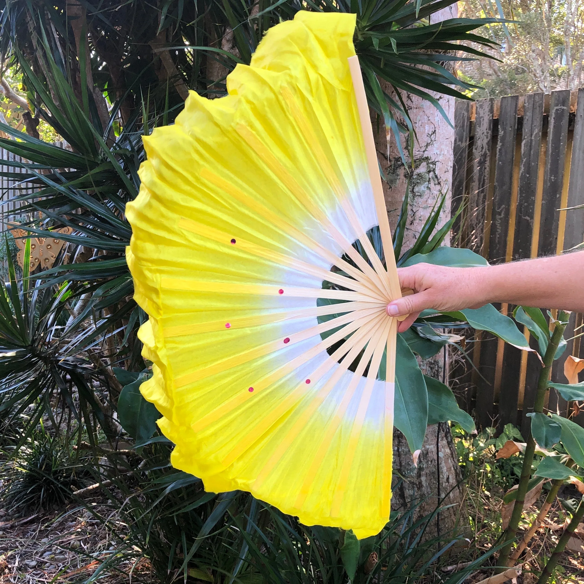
What is the true 3D distance from the bamboo fan handle at pixel column 375, row 176 to the tree trunk at pixel column 423, row 200? Reply in plain English.

Approximately 0.99m.

The spot at pixel column 462, row 153 vs the broad green leaf at pixel column 409, row 396: is the first one farther from the camera? True or false?

True.

Compute the depth of the bamboo fan handle at pixel column 375, row 176 in camera coordinates. Reply in plain English.

Depth: 1.01m.

What depth does the camera see the tree trunk at pixel column 423, row 200 at? Reply in plain English.

That's 1.96m.

